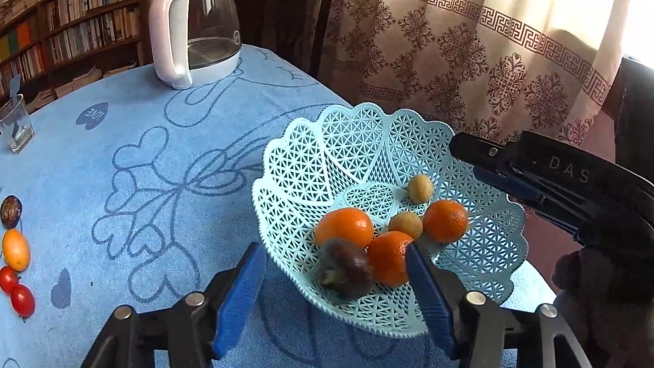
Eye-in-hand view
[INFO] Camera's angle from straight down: 43°
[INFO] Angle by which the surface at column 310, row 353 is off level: 0°
